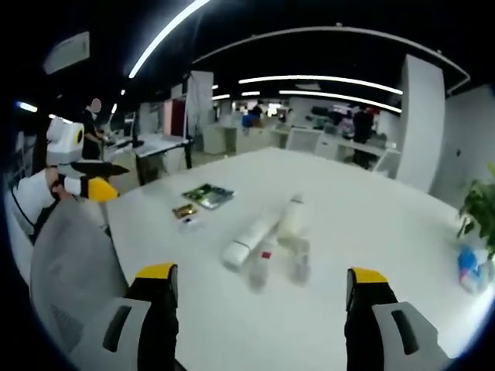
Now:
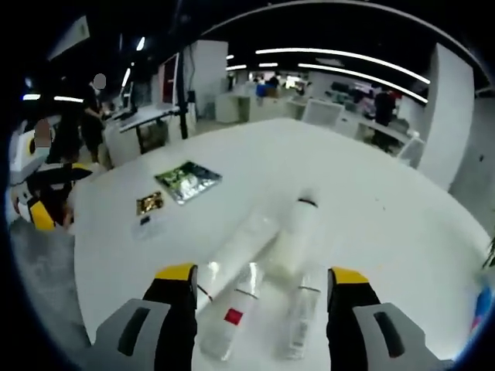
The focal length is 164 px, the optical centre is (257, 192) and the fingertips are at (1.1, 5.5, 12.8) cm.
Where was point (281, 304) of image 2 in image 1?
[289, 254]
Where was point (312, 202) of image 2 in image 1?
[300, 201]
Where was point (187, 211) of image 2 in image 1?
[216, 214]
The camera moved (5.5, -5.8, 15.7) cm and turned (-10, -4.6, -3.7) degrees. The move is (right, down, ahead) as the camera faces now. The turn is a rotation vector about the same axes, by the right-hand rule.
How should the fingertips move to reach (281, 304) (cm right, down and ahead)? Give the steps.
Same point in image 1: (289, 254)
Lens distortion: too large to triangulate
Estimated depth ≈ 16.2 cm
Right of the camera ≈ 3.0 cm
Down from the camera ≈ 13.5 cm
Offset = (right, down, depth) - fingertips = (3.0, 13.5, 16.2) - (1.1, 5.5, 12.8) = (1.9, 8.0, 3.4) cm
Would the fingertips close on that exact spot? no
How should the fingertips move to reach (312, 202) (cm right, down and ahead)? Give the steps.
Same point in image 1: (300, 201)
Lens distortion: small
With the camera's turn undone = (300, 201) rotated by (10, 4.6, 3.7) degrees = (315, 175)
Parallax in y = 175 - 202 = -27 px
Pixels from centre = 175 - 192 = -17 px
Depth = (focal length · move down - pixels from centre · move ahead) / parallax = (164 · (-5.8) - (-17) · 15.7) / (-27) = (-951.2 - (-266.9)) / (-27) = -684.3 / (-27) = 25.3 cm
Right of the camera ≈ 8.8 cm
Down from the camera ≈ 1.6 cm
Offset = (right, down, depth) - fingertips = (8.8, 1.6, 25.3) - (1.1, 5.5, 12.8) = (7.7, -3.9, 12.5) cm
Would the fingertips close on that exact spot? no
